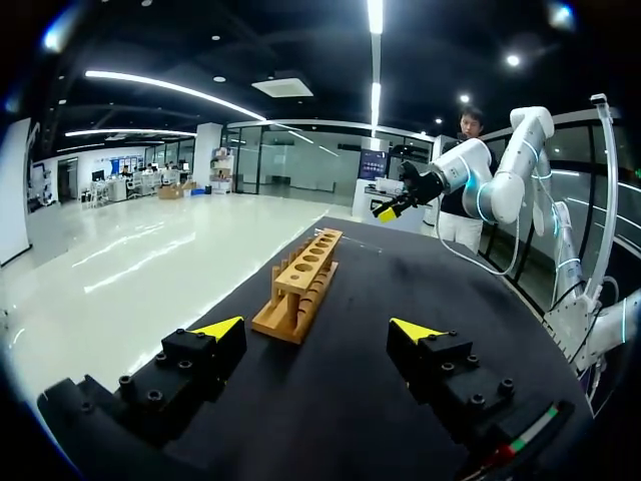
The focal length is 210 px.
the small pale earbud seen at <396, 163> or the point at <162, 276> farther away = Can't see any small pale earbud
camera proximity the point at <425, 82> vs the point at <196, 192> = The point at <425, 82>
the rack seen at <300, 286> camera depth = 0.22 m
